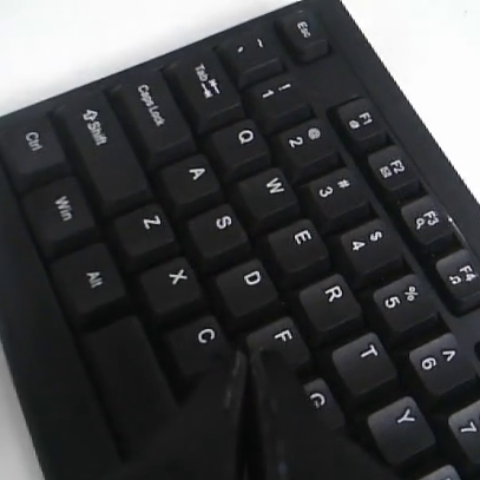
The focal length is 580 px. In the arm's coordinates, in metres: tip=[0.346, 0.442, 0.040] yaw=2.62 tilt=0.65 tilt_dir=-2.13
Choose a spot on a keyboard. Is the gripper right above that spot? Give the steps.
Keyboard: pixel (218, 224)
Where the gripper would land: (239, 425)
Offset right in the image ≈ -0.006 m
Offset up in the image ≈ 0.057 m
Image right, in the arm's axes = (cos(yaw), sin(yaw)) = (cos(2.62), sin(2.62)) = (-0.867, 0.498)
Image up, in the arm's axes = (-sin(yaw), cos(yaw)) = (-0.498, -0.867)
Move = offset right * image right + offset up * image up = -0.006 * (-0.867, 0.498) + 0.057 * (-0.498, -0.867) = (-0.023, -0.052) m
Target = tip + move = (0.346, 0.442) + (-0.023, -0.052) = (0.323, 0.390) m
Distance to move = sqrt((-0.023)^2 + (-0.052)^2) = 0.057 m
Lined up (within 0.02 m)? 0.057 >= 0.02, so no
